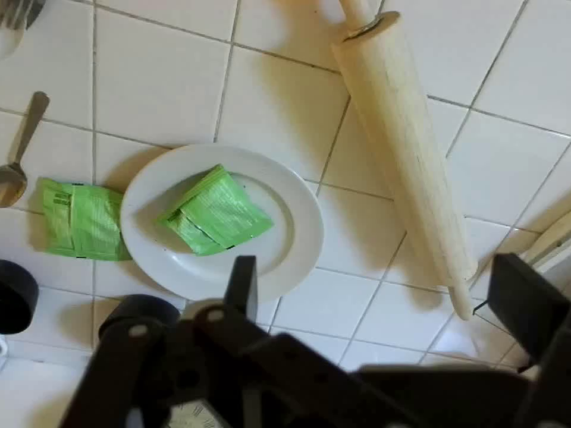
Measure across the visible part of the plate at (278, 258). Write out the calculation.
Physical size ≈ 20.7 cm
Edge pixels: (120, 219), (322, 225)
Apparent size = √((322 - 120)² + (225 - 219)²) = 202 px
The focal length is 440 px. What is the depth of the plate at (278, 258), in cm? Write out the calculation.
Depth = focal length · physical size / apparent size = 440 · 20.7 / 202 = 45.1 cm
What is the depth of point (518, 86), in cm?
38.9
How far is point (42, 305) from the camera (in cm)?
55.1
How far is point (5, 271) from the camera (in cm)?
49.3
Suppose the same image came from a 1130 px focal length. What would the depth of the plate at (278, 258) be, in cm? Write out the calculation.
Depth = focal length · physical size / apparent size = 1130 · 20.7 / 202 = 115.8 cm
